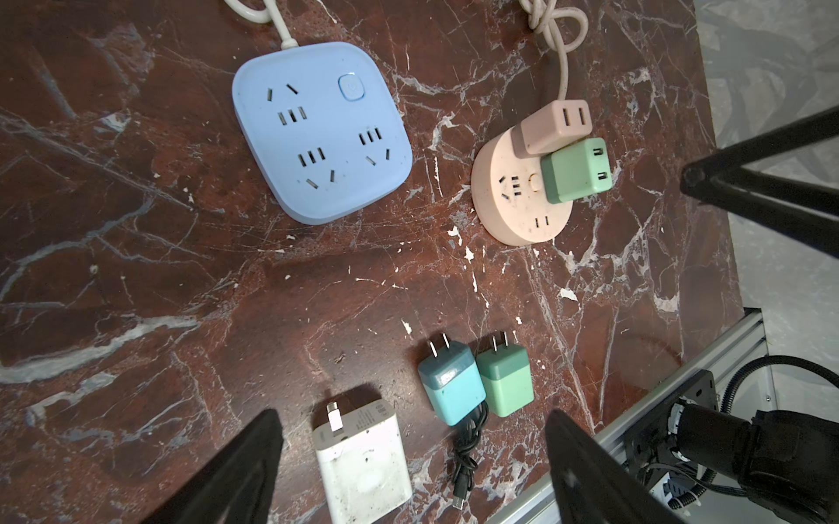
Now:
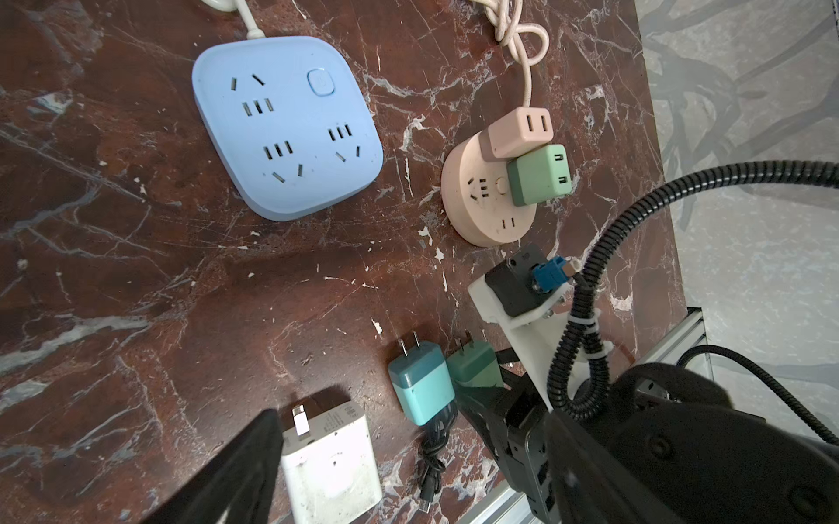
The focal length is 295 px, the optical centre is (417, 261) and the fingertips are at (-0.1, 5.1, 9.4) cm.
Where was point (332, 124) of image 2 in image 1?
[363, 128]
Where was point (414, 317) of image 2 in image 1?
[443, 317]
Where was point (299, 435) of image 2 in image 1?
[333, 431]
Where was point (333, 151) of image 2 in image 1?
[363, 155]
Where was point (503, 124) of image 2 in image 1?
[537, 119]
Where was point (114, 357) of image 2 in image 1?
[169, 353]
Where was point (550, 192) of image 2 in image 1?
[588, 189]
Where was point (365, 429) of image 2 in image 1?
[396, 428]
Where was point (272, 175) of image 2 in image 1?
[306, 182]
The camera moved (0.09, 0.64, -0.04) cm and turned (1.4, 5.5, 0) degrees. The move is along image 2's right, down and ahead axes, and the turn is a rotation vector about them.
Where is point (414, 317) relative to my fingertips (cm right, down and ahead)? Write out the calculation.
In image 1: (443, 317)
Lens distortion: small
With the camera's turn undone = (443, 317) rotated by (-1.4, -5.5, 0) degrees = (415, 324)
Disparity in y = 324 − 317 = 7 px, too small to triangulate
Depth ≈ 25.4 cm
Right of the camera ≈ -0.3 cm
Down from the camera ≈ 4.5 cm
Offset = (right, down, depth) − fingertips = (-0.3, 4.5, 25.4) − (-0.1, 5.1, 9.4) = (-0.2, -0.6, 16.0) cm
Would closing now pinch that exact spot? no
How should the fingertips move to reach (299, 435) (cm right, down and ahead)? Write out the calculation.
In image 1: (333, 431)
Lens distortion: small, but non-square pixels can throw off triangulation
Depth ≈ 18.7 cm
Right of the camera ≈ -7.5 cm
Down from the camera ≈ 10.4 cm
Offset = (right, down, depth) − fingertips = (-7.5, 10.4, 18.7) − (-0.1, 5.1, 9.4) = (-7.4, 5.3, 9.3) cm
Would closing now pinch that exact spot? no
